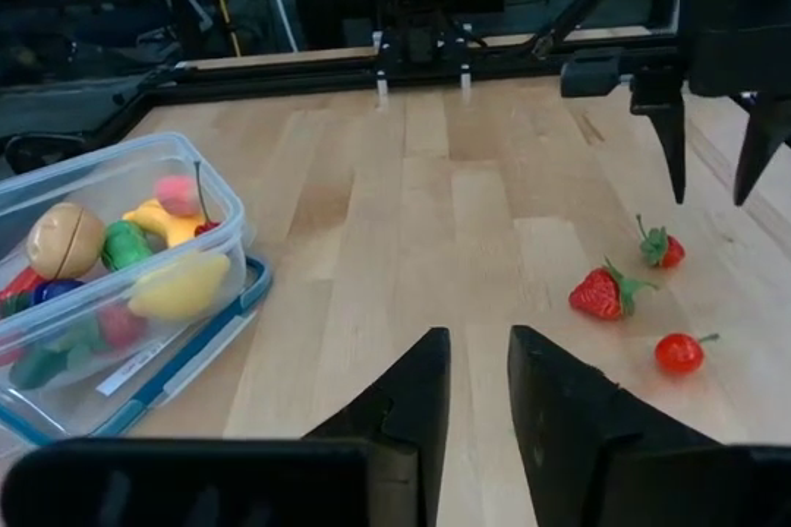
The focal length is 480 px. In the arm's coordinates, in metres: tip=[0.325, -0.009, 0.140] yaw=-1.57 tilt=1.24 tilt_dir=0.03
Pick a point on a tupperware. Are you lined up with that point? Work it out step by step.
Tupperware: at (53, 191)
Spot straight below the gripper: below the image
Offset right in the image ≈ -0.296 m
Offset up in the image ≈ 0.226 m
Image right, in the arm's axes = (cos(yaw), sin(yaw)) = (cos(-1.57), sin(-1.57)) = (0.001, -1.000)
Image up, in the arm's axes = (-sin(yaw), cos(yaw)) = (1.000, 0.001)
Move = offset right × image right + offset up × image up = -0.296 × (0.001, -1.000) + 0.226 × (1.000, 0.001) = (0.226, 0.296) m
New position = tip + move = (0.325, -0.009) + (0.226, 0.296) = (0.551, 0.287) m
Length of the move = √(0.226² + 0.296²) = 0.372 m
Lined up (within 0.02 m)? 0.372 ≥ 0.02, so no
